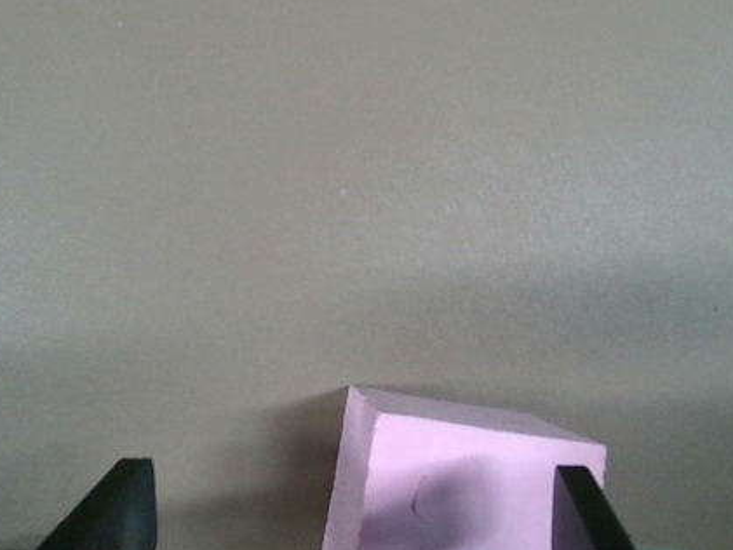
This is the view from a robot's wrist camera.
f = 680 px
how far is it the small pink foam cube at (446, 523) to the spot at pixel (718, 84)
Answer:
7.7 in
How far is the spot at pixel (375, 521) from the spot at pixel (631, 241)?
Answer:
5.6 in
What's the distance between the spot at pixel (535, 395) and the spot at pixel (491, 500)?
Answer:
2.8 in
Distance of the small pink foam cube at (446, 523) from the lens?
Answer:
6.6 in
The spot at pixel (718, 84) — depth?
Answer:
9.9 in
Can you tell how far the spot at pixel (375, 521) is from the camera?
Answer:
6.5 in
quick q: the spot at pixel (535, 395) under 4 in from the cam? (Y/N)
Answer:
N
